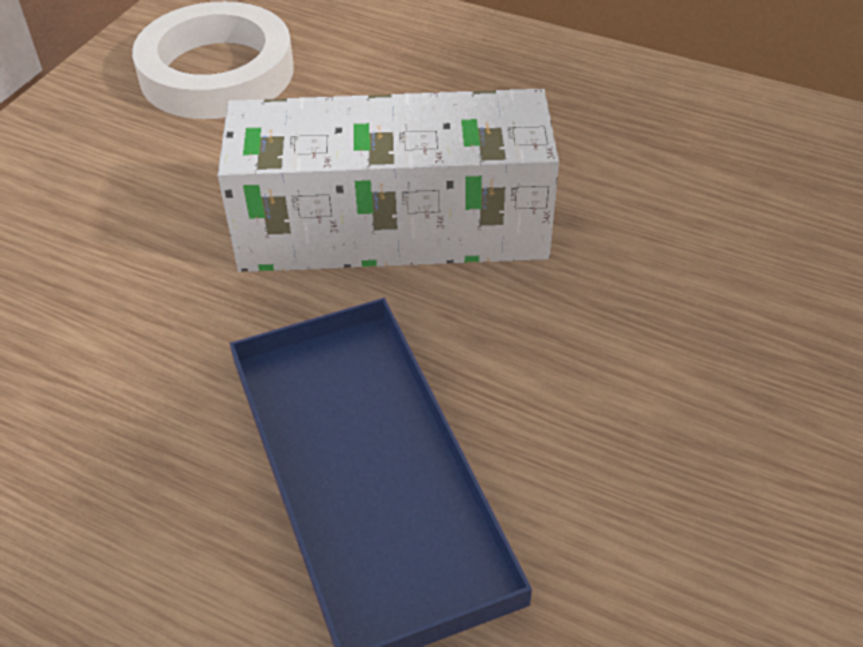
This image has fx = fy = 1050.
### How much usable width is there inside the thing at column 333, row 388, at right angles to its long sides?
3.3 in.

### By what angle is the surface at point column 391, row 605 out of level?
0°.

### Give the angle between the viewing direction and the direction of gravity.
42°.

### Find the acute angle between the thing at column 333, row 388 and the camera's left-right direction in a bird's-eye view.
68°.

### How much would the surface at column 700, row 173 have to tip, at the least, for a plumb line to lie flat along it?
90°.

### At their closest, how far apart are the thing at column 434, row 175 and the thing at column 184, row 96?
3.5 in.

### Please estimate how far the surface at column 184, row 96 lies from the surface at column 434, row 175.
9.0 in.

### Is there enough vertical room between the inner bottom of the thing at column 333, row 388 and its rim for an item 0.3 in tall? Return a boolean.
True

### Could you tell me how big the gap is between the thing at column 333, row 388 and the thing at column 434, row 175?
1.6 in.

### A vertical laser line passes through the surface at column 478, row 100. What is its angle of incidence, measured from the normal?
0°.

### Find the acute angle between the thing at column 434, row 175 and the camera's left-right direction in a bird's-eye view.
3°.

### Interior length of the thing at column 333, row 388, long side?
7.4 in.

